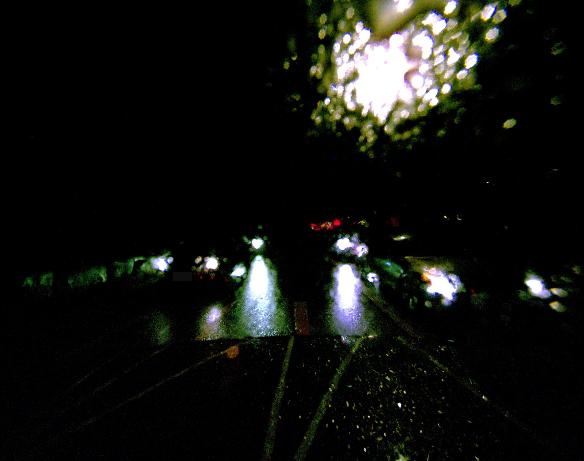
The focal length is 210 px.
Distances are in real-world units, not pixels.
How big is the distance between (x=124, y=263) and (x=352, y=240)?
9.49 metres

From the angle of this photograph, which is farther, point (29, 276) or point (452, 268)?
point (29, 276)

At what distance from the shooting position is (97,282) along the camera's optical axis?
5.91 metres

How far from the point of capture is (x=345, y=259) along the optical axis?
11.2 metres

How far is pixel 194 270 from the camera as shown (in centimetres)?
526

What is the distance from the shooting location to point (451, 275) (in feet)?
11.2

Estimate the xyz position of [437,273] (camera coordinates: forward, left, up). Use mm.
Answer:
(3568, -2511, -714)

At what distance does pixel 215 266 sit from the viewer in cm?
564

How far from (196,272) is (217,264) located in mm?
569

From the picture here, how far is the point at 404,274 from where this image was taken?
3952 millimetres

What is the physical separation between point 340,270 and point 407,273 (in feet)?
15.2

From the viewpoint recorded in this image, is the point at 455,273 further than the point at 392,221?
No

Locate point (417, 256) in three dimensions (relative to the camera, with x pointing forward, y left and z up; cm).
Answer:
(531, -321, -62)

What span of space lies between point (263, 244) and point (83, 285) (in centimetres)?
988

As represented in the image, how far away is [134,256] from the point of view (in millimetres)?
7562

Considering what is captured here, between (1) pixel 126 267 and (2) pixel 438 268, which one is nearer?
(2) pixel 438 268

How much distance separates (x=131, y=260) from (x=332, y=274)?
7289mm

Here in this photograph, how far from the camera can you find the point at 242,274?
8422mm

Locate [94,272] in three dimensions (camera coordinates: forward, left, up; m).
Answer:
(5.92, 5.72, -1.15)

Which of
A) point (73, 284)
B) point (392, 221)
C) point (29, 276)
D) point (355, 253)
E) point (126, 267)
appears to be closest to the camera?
point (29, 276)

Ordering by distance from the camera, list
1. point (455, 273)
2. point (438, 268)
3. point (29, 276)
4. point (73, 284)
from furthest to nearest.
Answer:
1. point (73, 284)
2. point (29, 276)
3. point (438, 268)
4. point (455, 273)

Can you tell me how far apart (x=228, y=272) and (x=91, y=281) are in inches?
147

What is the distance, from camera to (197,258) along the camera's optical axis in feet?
17.9
